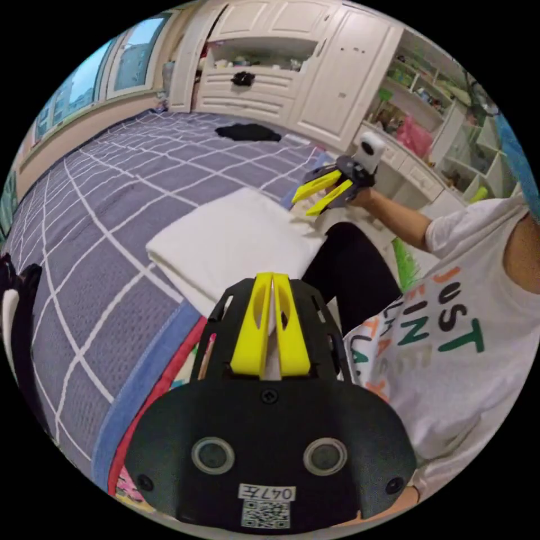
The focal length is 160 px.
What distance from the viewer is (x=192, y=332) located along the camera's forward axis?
21.5 centimetres

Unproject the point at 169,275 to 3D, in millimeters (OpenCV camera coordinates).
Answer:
(-180, 2, 245)

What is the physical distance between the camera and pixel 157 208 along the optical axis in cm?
34.0

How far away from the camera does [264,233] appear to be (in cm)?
33.5

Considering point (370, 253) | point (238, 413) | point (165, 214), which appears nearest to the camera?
point (238, 413)

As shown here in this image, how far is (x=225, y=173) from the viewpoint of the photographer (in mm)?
517

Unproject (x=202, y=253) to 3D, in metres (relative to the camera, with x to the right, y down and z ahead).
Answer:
(-0.126, -0.037, 0.271)

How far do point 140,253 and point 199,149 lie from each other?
0.693 metres

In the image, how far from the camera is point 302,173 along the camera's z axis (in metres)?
0.683

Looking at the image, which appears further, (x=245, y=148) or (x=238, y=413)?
(x=245, y=148)

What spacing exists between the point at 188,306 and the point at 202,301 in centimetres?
2.6

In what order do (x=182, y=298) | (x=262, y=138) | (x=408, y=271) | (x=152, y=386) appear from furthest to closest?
(x=408, y=271), (x=262, y=138), (x=182, y=298), (x=152, y=386)

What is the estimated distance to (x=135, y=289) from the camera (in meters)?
0.219

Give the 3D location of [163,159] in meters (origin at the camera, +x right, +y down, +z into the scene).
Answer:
(-0.478, -0.510, 0.493)

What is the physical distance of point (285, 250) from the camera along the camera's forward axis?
32.5 centimetres

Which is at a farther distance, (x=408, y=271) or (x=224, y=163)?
(x=408, y=271)

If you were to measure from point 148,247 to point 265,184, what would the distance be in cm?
45.6

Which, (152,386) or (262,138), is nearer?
(152,386)

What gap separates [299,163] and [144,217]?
817 mm

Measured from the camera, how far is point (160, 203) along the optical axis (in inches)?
13.84

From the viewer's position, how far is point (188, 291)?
238 mm

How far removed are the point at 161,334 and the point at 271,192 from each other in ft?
1.691

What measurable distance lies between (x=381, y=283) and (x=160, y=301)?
52.3cm
